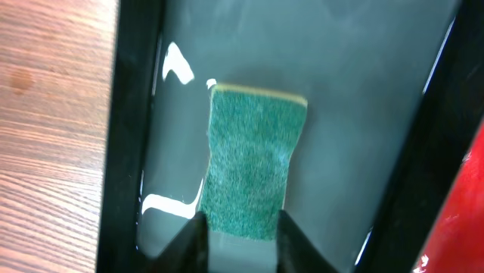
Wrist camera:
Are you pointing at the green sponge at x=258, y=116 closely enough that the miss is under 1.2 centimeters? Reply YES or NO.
NO
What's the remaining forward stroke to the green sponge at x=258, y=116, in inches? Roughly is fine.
The green sponge at x=258, y=116 is 2 inches ahead.
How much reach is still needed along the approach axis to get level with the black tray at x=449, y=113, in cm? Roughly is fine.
The black tray at x=449, y=113 is 6 centimeters ahead.
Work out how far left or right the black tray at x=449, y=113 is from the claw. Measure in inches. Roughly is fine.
5 inches to the right.
